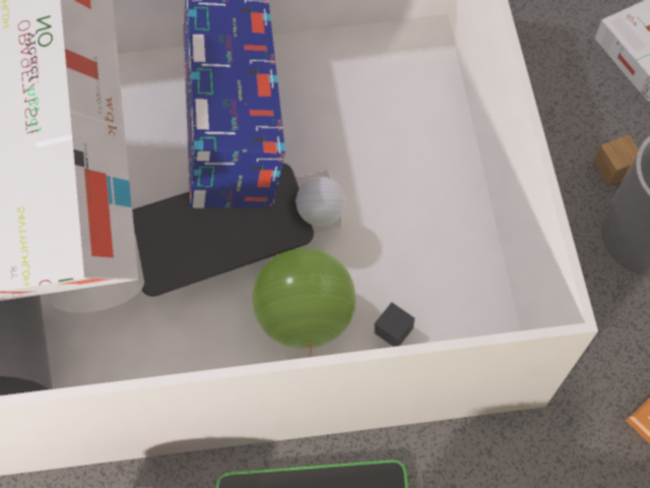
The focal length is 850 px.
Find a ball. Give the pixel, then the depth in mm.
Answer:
[320,201], 671 mm

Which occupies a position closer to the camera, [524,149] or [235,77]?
[524,149]

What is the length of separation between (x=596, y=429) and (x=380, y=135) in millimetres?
313

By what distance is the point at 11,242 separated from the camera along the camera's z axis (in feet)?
1.72

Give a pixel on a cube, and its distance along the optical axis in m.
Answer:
[615,159], 0.726 m

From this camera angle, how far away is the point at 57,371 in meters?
0.69

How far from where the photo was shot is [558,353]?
1.776ft

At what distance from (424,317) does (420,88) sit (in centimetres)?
22.8

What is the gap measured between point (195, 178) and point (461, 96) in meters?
0.28

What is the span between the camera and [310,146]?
0.77 m

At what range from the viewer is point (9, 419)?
1.749 feet

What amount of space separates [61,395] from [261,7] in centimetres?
36.5

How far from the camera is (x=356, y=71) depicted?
0.81 m

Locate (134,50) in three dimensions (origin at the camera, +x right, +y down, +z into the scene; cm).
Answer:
(-18.5, -18.8, 82.9)

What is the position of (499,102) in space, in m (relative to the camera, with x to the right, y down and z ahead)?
(0.136, -0.110, 0.665)

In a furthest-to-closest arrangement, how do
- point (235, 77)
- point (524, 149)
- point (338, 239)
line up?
point (338, 239) > point (235, 77) > point (524, 149)

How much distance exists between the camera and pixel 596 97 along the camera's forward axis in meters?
0.79

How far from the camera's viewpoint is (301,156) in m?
0.77

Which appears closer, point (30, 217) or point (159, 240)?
point (30, 217)

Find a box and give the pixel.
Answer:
(232, 104)
